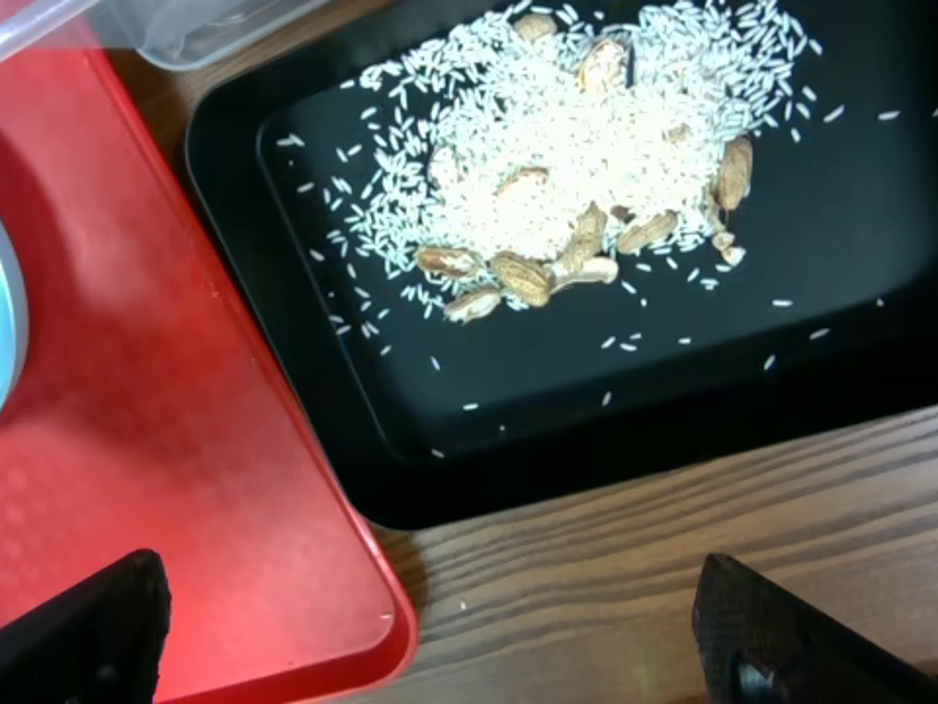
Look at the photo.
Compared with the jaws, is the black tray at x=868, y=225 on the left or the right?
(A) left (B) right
B
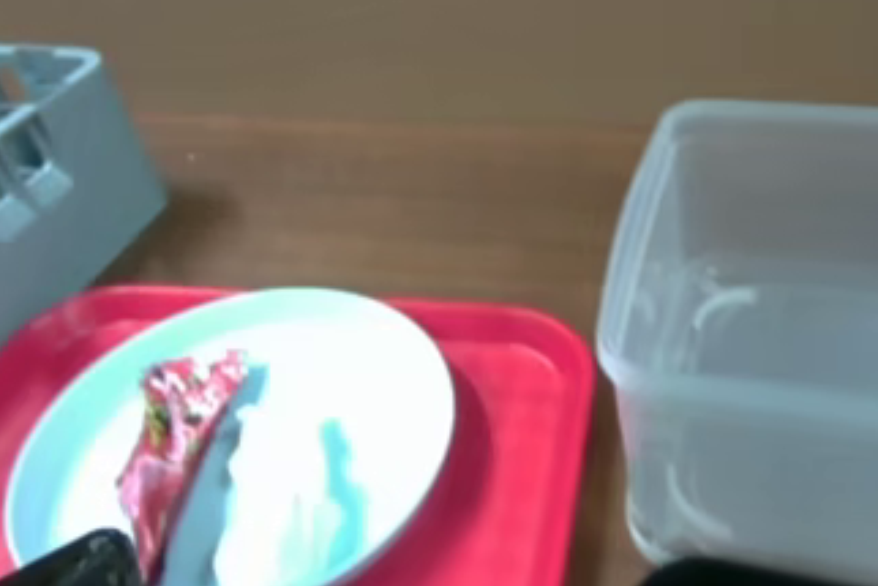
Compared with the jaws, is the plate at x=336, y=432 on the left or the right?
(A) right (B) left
B
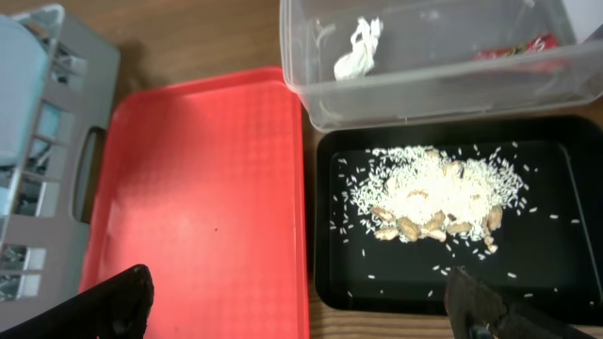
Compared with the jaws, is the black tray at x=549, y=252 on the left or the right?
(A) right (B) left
A
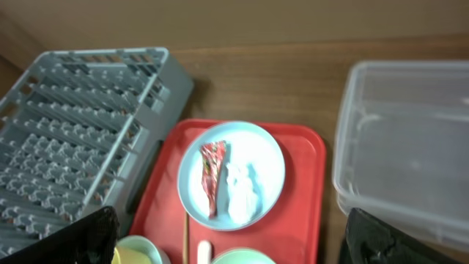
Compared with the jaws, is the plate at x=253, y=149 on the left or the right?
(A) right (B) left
A
